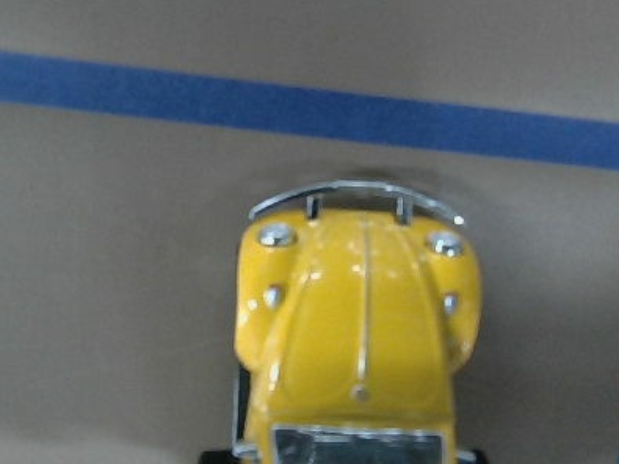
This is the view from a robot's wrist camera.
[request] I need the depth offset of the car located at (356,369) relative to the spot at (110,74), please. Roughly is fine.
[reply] -2 centimeters, approximately.
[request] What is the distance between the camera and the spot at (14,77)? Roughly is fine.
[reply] That's 15 centimeters.
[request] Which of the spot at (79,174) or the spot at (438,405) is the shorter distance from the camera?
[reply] The spot at (438,405) is closer.
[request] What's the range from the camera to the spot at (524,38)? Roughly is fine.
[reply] It's about 15 centimeters away.
